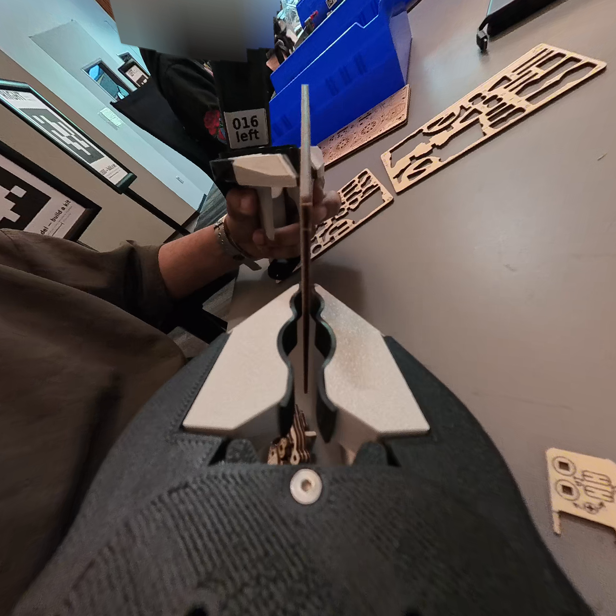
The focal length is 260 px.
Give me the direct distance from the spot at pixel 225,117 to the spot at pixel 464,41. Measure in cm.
35.1 centimetres
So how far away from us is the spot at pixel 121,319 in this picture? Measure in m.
0.326 metres
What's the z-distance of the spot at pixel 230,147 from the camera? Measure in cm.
25.6 centimetres
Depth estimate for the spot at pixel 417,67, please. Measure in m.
0.386 metres
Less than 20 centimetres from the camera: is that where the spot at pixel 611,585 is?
Yep
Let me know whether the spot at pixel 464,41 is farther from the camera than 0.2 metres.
Yep
